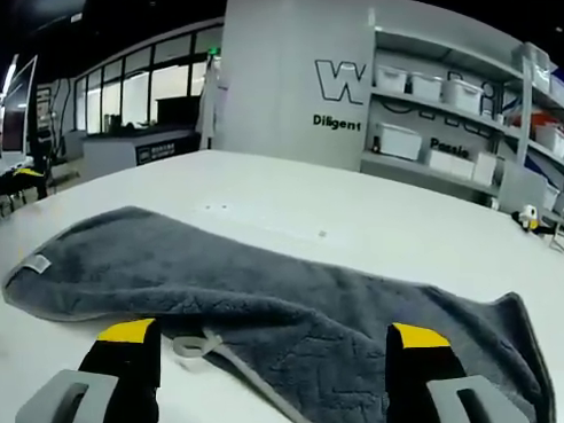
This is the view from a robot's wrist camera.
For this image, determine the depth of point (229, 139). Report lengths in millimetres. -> 2730 mm
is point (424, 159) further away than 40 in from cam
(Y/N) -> Y
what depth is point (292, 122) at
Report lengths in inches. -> 100.6 in
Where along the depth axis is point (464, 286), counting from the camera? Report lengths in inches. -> 11.1 in
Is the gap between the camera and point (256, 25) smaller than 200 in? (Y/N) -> Y
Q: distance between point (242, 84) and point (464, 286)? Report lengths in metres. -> 2.780 m
